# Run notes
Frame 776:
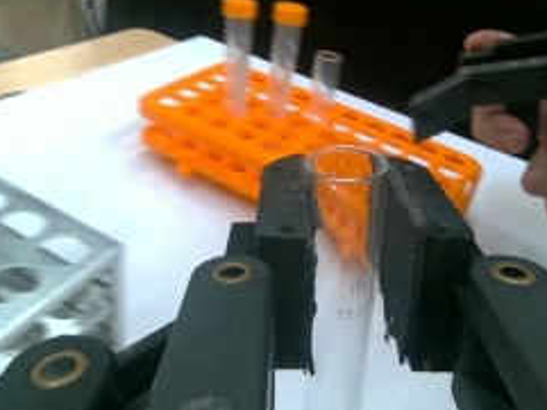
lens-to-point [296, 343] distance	8.3 cm
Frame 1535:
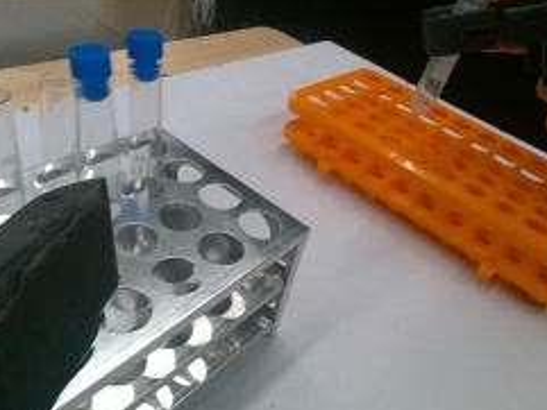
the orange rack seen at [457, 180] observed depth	33.2 cm
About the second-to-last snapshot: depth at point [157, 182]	36.9 cm
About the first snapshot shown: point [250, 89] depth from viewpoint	41.4 cm
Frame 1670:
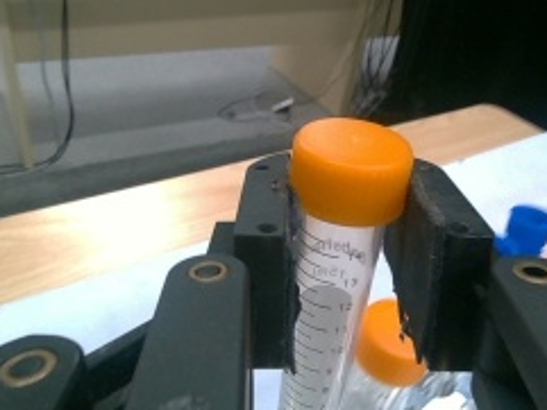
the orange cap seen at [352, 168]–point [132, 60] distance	231.2 cm
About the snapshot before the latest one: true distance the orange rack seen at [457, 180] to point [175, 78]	27.6 cm
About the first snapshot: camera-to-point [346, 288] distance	9.3 cm
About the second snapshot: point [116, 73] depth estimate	48.8 cm
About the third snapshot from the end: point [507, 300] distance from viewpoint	6.5 cm
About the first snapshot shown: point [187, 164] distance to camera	36.4 cm
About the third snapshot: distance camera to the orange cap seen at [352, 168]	9.0 cm
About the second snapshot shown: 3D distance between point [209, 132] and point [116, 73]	15.1 cm
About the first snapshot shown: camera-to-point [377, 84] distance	116.7 cm
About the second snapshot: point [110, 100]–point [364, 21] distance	120.9 cm
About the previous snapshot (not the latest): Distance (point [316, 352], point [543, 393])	12.9 cm
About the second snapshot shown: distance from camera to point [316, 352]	25.9 cm
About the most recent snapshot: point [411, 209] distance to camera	9.3 cm
